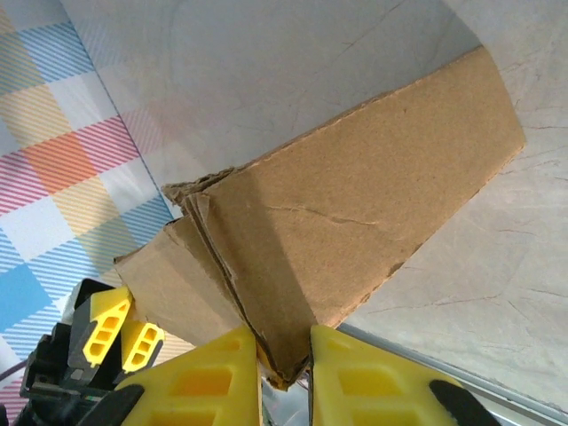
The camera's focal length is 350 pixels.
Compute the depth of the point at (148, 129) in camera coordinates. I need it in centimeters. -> 54.2 cm
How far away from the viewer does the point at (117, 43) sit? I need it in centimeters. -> 47.0 cm
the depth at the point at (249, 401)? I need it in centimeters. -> 6.2 cm
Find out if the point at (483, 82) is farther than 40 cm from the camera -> no
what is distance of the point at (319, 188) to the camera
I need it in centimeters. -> 9.6 cm
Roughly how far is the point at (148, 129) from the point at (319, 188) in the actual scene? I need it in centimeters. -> 51.1 cm
